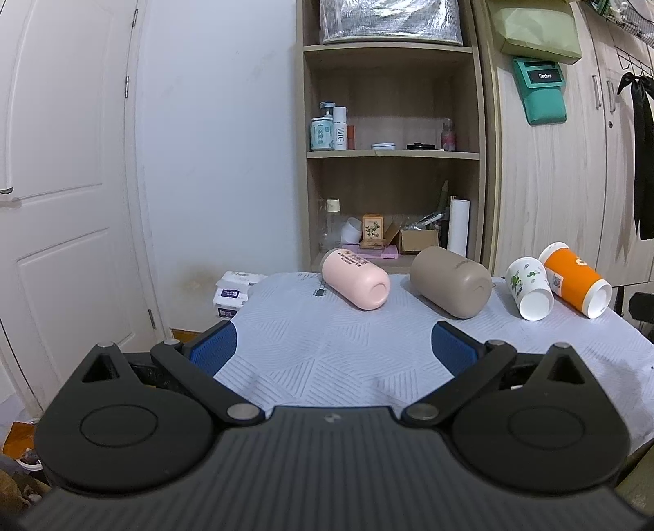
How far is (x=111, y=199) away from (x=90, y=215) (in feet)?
0.451

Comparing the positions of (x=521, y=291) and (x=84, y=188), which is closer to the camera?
(x=521, y=291)

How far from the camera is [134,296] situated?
117.7cm

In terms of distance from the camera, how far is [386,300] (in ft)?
1.321

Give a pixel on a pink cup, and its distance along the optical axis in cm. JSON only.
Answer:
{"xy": [354, 279], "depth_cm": 39.5}

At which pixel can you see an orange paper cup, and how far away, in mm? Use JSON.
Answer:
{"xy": [576, 281], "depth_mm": 343}

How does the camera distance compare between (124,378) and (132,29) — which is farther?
(132,29)

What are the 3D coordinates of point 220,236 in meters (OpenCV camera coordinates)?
(-0.471, -0.071, 1.243)

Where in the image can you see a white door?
(61,184)

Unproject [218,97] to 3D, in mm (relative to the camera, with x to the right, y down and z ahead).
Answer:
(-464, -642, 1077)

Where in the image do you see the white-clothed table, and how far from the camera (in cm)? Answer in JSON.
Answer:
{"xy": [327, 347], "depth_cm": 31.9}

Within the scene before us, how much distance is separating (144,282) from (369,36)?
135.2 centimetres

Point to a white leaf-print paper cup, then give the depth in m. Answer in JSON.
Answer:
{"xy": [529, 287], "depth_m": 0.338}

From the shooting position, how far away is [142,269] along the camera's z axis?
1240mm

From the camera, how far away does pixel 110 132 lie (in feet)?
3.145

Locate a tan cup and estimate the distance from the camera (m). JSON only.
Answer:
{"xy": [450, 281], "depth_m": 0.356}

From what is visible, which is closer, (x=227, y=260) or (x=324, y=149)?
(x=324, y=149)

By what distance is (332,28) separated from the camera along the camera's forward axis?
0.637 m

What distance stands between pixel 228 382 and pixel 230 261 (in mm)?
1074

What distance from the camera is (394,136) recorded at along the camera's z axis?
0.966 metres

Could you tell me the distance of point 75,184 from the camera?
0.811 metres

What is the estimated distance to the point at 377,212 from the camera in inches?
40.90

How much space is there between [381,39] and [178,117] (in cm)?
92.0
